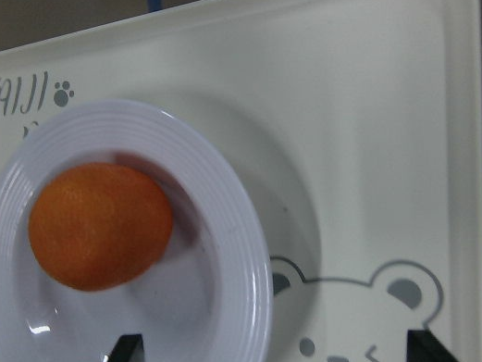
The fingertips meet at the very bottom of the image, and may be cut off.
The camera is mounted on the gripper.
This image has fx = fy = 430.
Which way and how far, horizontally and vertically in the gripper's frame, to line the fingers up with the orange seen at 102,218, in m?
The in-plane displacement from the gripper axis to the orange seen at 102,218 amounts to 0.083 meters to the left and 0.037 meters up.
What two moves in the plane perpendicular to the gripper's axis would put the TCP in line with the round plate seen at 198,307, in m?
You'd move 0.038 meters to the left and 0.024 meters down.
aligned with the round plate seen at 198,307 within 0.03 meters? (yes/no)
No
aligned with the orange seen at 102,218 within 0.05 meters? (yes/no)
No
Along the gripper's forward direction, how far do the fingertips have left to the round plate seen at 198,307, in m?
The round plate seen at 198,307: 0.100 meters.
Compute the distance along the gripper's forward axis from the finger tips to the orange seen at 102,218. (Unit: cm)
Approx. 6.2 centimeters.
